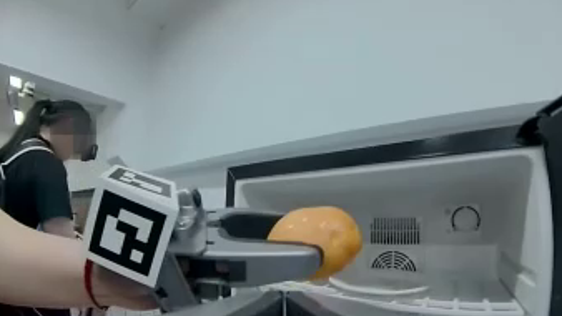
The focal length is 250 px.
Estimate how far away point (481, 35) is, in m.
0.659
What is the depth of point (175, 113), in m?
1.837
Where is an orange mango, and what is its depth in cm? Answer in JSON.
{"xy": [316, 237], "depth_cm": 21.3}
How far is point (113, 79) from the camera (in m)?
2.057
